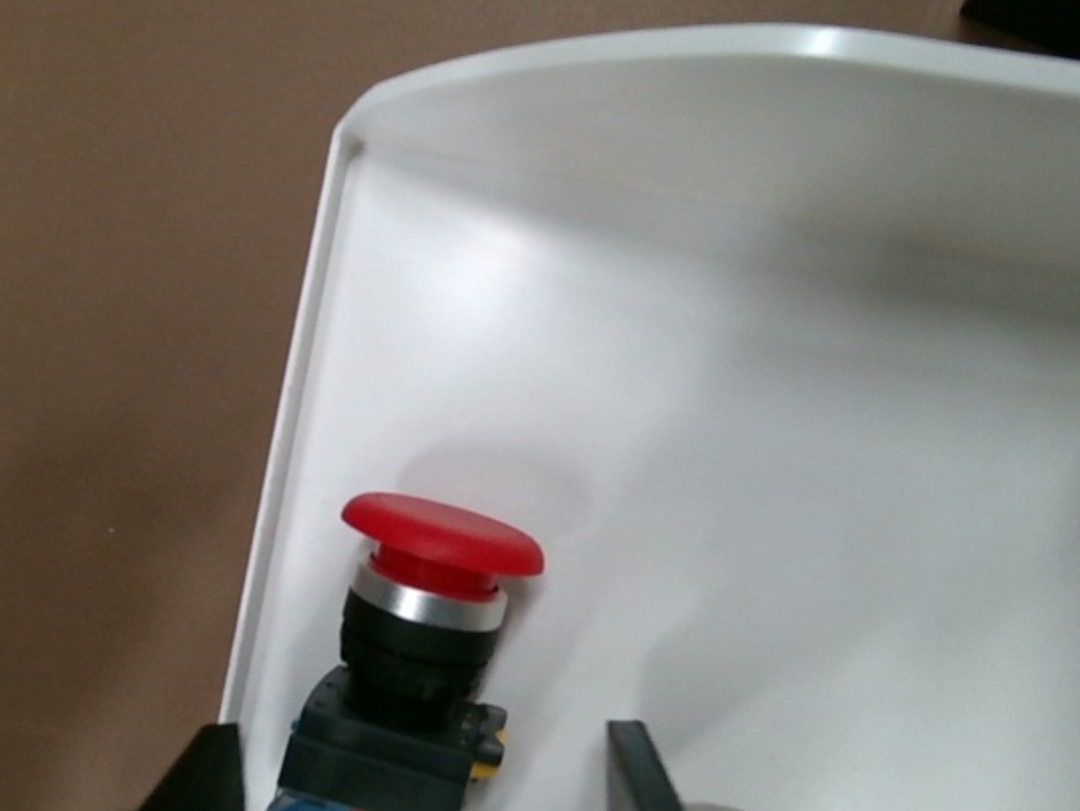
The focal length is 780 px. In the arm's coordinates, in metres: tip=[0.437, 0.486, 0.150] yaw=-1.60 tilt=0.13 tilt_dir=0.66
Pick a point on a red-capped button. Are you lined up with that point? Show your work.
Red-capped button: at (440, 549)
Where the gripper would land: (423, 749)
Error right in the picture ~ 0.008 m
Error up in the picture ~ 0.044 m
Picture right, in the arm's axes = (cos(yaw), sin(yaw)) = (cos(-1.60), sin(-1.60)) = (-0.029, -1.000)
Picture up, in the arm's axes = (-sin(yaw), cos(yaw)) = (1.000, -0.029)
Move = error right * picture right + error up * picture up = 0.008 * (-0.029, -1.000) + 0.044 * (1.000, -0.029) = (0.044, -0.009) m
Target = tip + move = (0.437, 0.486) + (0.044, -0.009) = (0.481, 0.477) m
Distance to move = sqrt(0.044**2 + (-0.009)**2) = 0.045 m
Lined up (within 0.02 m)? 0.045 >= 0.02, so no
